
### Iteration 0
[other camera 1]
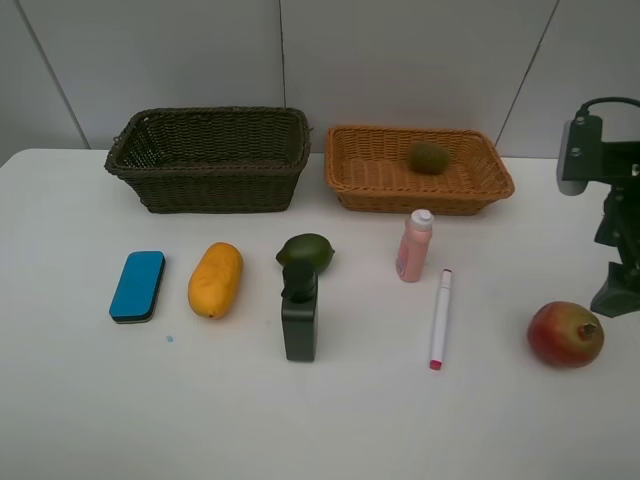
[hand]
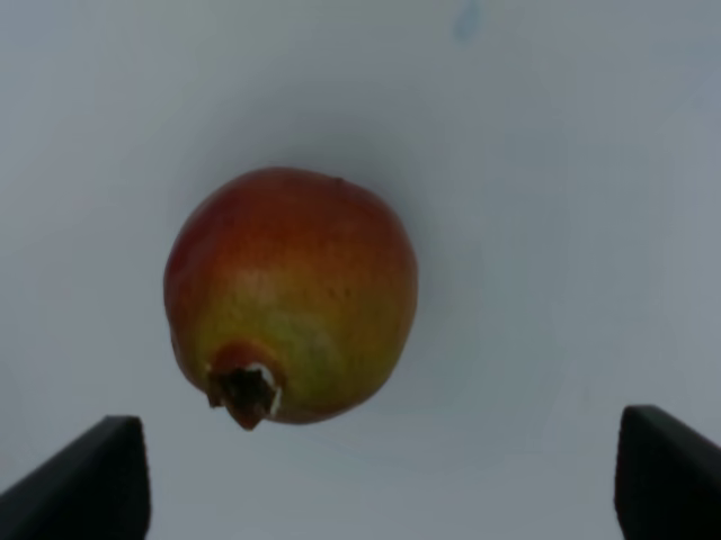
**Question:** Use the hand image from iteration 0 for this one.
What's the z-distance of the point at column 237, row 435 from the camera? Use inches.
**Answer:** 10.6

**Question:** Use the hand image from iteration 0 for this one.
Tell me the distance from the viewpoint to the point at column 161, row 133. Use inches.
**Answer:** 8.8


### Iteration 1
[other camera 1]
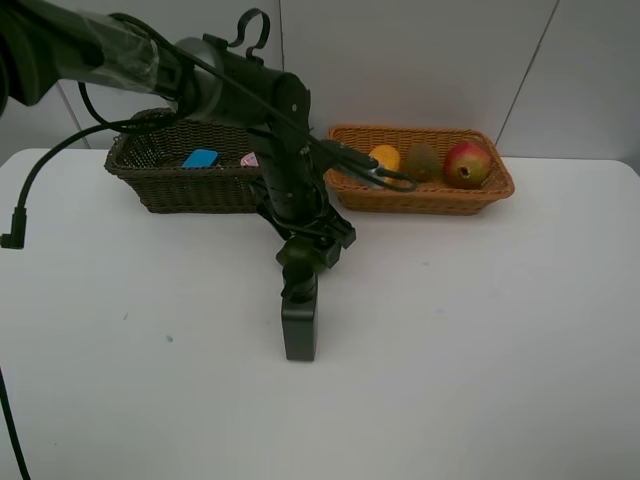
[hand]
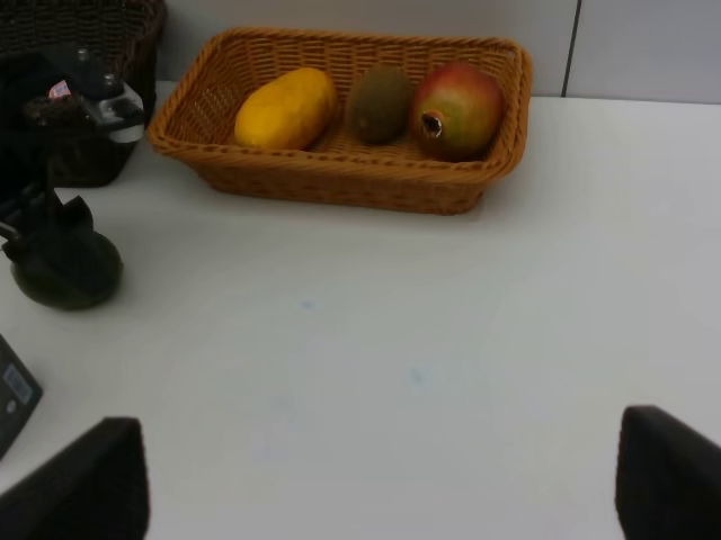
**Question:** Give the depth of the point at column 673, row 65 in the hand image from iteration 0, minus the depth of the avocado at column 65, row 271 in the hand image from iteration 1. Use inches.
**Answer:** -9.0

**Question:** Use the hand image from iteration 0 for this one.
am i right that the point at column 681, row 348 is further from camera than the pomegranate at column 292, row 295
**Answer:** yep

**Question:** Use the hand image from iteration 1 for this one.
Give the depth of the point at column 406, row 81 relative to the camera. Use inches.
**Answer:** 24.0

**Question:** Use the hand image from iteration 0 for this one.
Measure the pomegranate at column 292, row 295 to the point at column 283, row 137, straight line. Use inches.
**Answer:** 2.9

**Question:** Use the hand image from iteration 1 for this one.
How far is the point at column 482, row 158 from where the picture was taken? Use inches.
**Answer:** 22.8

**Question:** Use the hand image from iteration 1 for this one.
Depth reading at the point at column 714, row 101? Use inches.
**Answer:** 25.5

